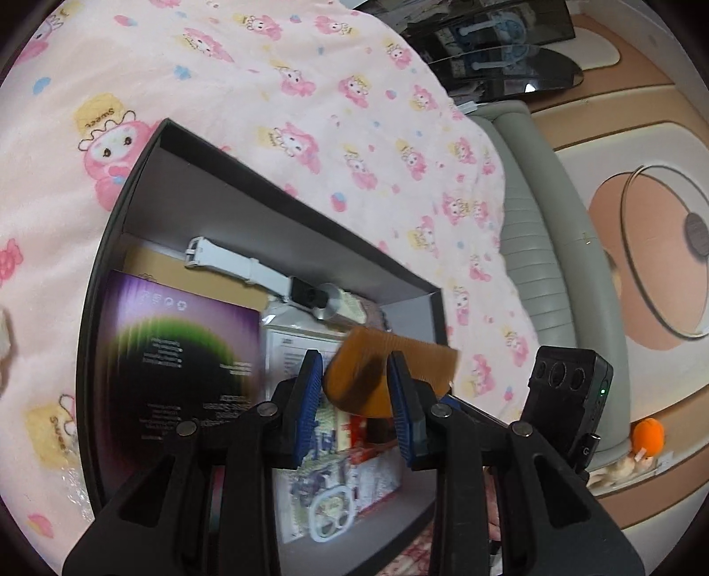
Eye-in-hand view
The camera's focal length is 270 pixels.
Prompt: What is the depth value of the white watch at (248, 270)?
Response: approximately 0.188 m

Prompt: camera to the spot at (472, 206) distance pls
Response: approximately 0.678 m

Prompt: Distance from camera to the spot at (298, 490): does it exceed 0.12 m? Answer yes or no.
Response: yes

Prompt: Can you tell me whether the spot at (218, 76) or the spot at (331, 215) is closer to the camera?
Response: the spot at (218, 76)

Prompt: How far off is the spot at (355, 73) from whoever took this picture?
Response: approximately 0.447 m

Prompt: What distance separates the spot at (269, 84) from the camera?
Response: approximately 0.285 m

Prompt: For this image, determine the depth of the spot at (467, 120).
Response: approximately 0.685 m

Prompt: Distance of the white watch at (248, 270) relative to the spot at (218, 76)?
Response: approximately 0.221 m

